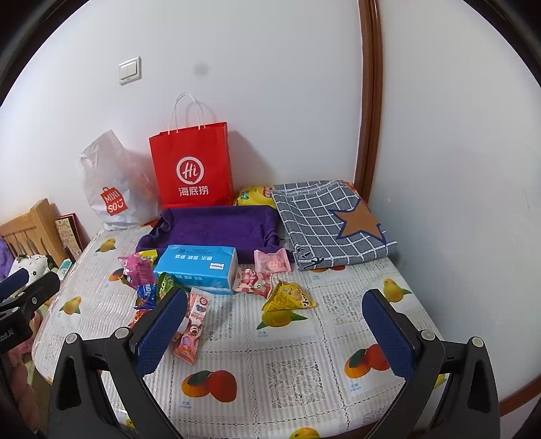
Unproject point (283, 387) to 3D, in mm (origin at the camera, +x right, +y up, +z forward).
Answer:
(13, -220, 230)

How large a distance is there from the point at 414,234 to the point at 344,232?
0.705 feet

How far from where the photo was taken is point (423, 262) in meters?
0.45

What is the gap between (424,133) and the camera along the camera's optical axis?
0.38 m

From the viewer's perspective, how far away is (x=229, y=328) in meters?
0.31

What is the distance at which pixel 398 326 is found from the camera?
0.233ft

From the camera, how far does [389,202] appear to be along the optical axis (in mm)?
595

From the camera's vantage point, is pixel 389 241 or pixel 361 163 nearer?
pixel 389 241

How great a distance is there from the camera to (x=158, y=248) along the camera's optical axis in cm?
47.5

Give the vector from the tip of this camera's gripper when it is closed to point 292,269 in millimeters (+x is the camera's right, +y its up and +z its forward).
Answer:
(38, -47, 304)

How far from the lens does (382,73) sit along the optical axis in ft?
1.50

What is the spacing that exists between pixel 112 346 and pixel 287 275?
0.38 meters

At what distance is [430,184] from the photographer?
39.9 cm

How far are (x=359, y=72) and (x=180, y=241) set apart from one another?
77.6 centimetres

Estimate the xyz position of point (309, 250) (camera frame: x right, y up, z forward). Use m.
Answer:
(0.074, -0.042, 0.429)

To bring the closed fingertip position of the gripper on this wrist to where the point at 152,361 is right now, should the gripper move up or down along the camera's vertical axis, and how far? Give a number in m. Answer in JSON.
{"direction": "down", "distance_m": 0.020}

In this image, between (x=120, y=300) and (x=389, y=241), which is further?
(x=389, y=241)

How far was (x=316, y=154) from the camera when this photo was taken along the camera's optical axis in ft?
2.21

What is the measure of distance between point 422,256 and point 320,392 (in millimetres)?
435

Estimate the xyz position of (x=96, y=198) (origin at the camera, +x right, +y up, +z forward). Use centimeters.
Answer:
(-57.3, 10.3, 48.4)

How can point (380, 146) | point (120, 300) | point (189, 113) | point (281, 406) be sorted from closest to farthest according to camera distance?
point (281, 406) < point (120, 300) < point (189, 113) < point (380, 146)

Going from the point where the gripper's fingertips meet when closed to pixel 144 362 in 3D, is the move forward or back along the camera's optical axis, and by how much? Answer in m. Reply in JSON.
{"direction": "back", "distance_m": 0.071}

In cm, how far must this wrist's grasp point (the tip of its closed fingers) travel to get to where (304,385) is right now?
21.3

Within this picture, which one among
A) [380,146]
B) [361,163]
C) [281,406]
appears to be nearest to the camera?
[281,406]

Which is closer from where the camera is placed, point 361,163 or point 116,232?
point 116,232

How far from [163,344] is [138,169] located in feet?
2.08

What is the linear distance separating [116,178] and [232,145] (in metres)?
0.38
